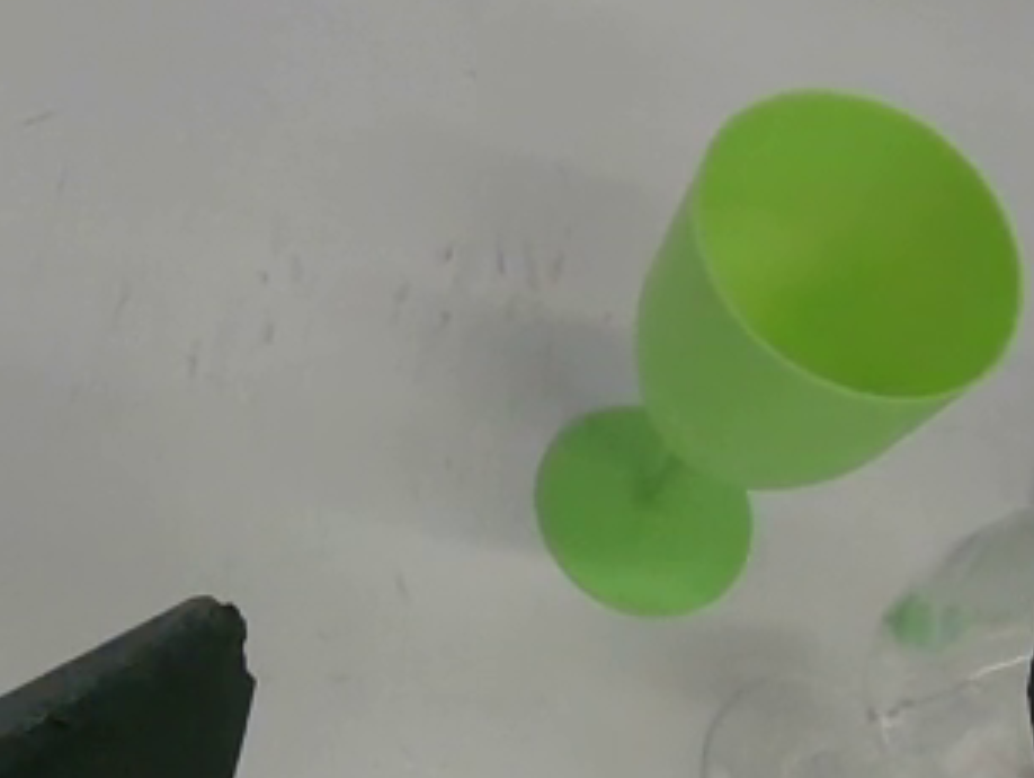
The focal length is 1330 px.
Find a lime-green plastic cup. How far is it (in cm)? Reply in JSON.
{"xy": [829, 299], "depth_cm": 36.5}
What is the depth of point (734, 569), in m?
0.443
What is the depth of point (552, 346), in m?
0.459
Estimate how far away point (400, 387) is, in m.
0.435
